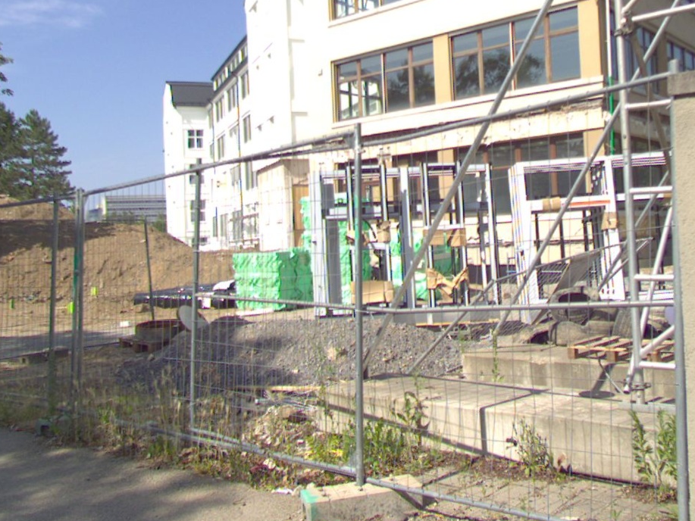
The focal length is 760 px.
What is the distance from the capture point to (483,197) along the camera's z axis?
11.5m

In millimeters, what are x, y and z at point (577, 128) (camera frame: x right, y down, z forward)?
(7511, -4188, 24149)

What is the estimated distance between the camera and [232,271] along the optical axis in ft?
67.4

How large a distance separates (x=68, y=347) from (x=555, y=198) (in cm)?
847

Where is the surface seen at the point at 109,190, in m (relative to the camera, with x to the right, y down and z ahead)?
(-1.91, -0.56, 6.16)

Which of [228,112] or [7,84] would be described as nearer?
[7,84]

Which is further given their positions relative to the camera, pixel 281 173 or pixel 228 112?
pixel 228 112

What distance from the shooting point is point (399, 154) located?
29.2 meters

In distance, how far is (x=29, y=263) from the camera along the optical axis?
2372 cm

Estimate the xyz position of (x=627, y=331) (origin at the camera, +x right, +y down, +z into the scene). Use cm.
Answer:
(252, 61, 673)

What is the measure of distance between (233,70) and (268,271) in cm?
5841

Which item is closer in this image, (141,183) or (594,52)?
(141,183)

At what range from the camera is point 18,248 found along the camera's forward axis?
79.8 ft

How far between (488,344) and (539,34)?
631 cm

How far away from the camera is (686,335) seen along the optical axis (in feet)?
25.1

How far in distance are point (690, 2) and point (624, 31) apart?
38 cm

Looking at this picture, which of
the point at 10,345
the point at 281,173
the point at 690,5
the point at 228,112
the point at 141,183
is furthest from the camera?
the point at 228,112

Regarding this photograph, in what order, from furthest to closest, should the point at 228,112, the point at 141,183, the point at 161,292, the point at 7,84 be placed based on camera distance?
the point at 228,112 → the point at 7,84 → the point at 161,292 → the point at 141,183

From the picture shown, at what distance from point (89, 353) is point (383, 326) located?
5.10 meters

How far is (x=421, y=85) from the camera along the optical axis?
35.7m

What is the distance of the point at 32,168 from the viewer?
80730 millimetres

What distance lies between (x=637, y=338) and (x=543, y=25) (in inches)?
126

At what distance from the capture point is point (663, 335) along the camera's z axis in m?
7.03
